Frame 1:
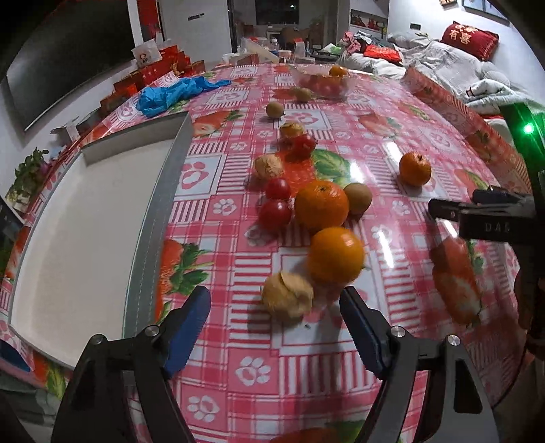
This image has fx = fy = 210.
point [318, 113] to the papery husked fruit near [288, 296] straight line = 28.1 centimetres
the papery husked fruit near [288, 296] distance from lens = 10.7 centimetres
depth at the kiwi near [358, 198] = 15.1 centimetres
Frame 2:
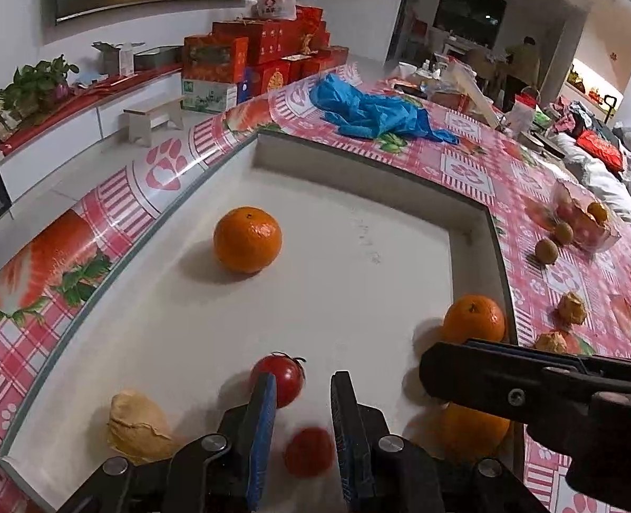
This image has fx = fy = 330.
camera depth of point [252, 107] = 31.1 centimetres
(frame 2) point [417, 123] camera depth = 43.1 centimetres
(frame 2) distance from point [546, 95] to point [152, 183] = 524.1 centimetres
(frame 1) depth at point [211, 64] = 299.2 centimetres
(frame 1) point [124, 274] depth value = 13.5 centimetres
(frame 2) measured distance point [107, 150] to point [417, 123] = 145.9 centimetres
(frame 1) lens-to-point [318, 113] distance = 27.7 centimetres
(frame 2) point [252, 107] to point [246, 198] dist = 13.0 centimetres
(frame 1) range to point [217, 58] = 296.3 centimetres
